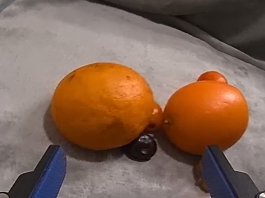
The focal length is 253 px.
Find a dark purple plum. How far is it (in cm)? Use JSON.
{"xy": [141, 148], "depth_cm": 18.4}
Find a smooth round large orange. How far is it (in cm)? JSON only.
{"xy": [205, 116], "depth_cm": 18.4}
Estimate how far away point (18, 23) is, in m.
0.255
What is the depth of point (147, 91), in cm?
17.2
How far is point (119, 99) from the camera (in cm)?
15.3
